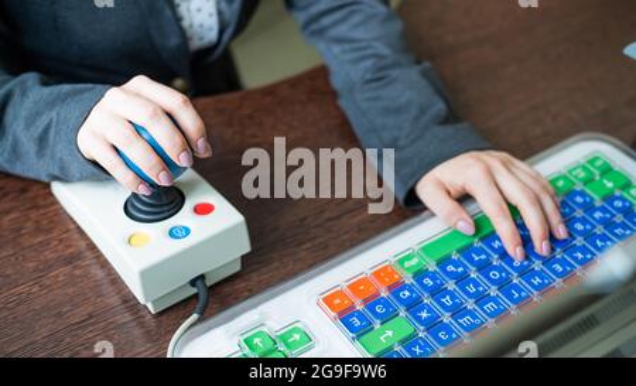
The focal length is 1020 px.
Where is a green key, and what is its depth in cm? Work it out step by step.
Position in the image: (387, 335)
Edges: (362, 347), (410, 324)
Size in pixels = √((410 − 362)² + (347 − 324)²) = 53 px
Real size ≈ 4.0 cm
Distance from the camera = focal length × real size / size in pixels = 1020 × 4.0 / 53 = 77.0 cm
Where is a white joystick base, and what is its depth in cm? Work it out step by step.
Position in the image: (161, 241)
Edges: (55, 197), (240, 258)
Size in pixels = √((240 − 55)² + (258 − 197)²) = 195 px
Real size ≈ 15.4 cm
Distance from the camera = focal length × real size / size in pixels = 1020 × 15.4 / 195 = 80.6 cm
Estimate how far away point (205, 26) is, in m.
1.03
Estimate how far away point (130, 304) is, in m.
0.82
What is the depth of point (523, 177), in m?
0.92
